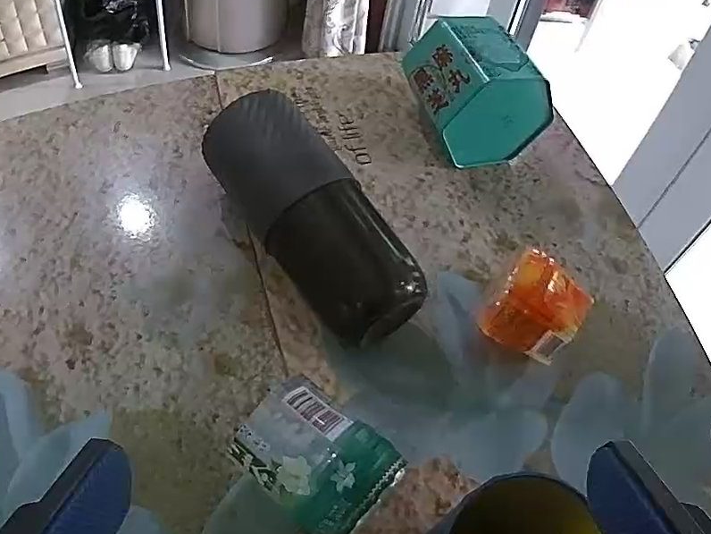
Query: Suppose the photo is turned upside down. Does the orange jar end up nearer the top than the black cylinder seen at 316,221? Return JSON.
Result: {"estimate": "yes"}
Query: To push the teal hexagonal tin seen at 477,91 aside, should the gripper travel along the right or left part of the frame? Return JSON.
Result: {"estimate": "right"}
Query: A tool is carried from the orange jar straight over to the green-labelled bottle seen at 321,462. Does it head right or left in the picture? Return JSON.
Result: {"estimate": "left"}
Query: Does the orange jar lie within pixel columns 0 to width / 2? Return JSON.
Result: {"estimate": "no"}
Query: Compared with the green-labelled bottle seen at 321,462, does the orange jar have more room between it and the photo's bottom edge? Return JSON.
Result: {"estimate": "yes"}
